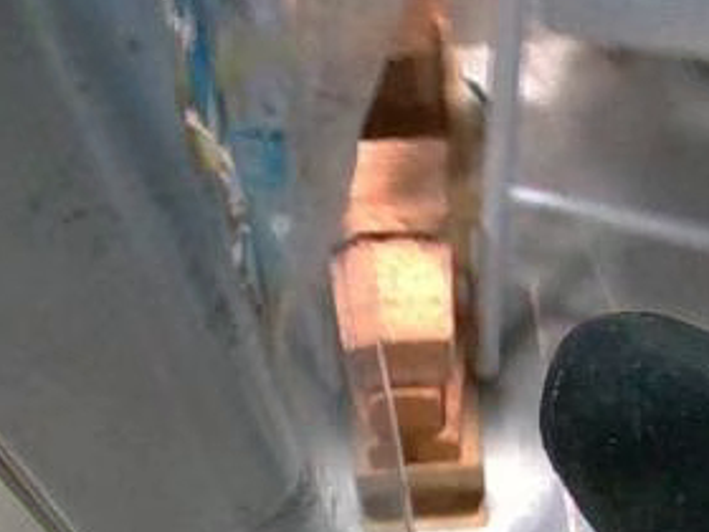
Q: What's the distance from my viewpoint to pixel (578, 173)?
(A) 100.1 centimeters (B) 40.3 centimeters (C) 63.6 centimeters
A: (A) 100.1 centimeters
Q: What's the 3D distance pixel (654, 229) to pixel (46, 487)?
(A) 201.8 centimeters (B) 42.1 centimeters (C) 119.7 centimeters (D) 71.0 centimeters
A: (D) 71.0 centimeters
Q: which is deeper pixel (365, 239) or pixel (8, 39)
(A) pixel (365, 239) (B) pixel (8, 39)
A: (A) pixel (365, 239)
Q: please estimate depth for pixel (46, 487)
(A) 23.8 centimeters (B) 10.9 centimeters (C) 5.0 centimeters
A: (B) 10.9 centimeters
Q: How far does the camera sit from pixel (654, 229)?
(A) 40.5 centimeters (B) 21.2 centimeters (C) 77.5 centimeters (D) 148.2 centimeters
A: (C) 77.5 centimeters
Q: Tell me how far into the scene pixel (403, 287) sits, measured from the camera.
(A) 226.2 centimeters (B) 75.5 centimeters (C) 130.7 centimeters (D) 43.6 centimeters
A: (B) 75.5 centimeters
Q: How far away from the viewer does pixel (616, 221) sit?
(A) 30.3 centimeters (B) 48.3 centimeters (C) 77.1 centimeters
A: (C) 77.1 centimeters
